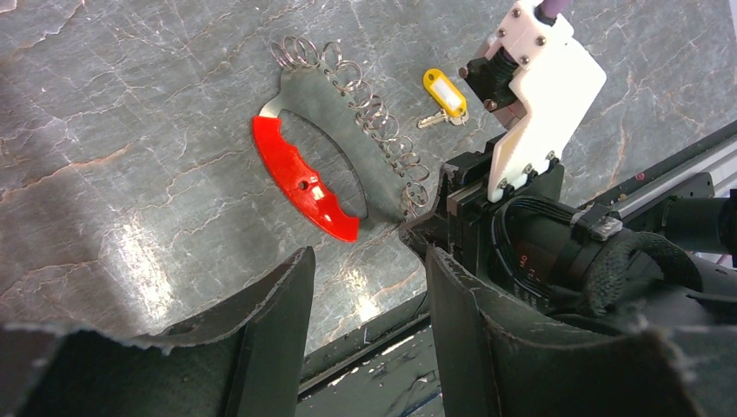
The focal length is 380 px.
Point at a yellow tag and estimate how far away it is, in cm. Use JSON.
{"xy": [441, 89], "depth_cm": 32.5}
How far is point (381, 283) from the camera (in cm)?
30.9
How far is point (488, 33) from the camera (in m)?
0.35
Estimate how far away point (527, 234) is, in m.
0.18
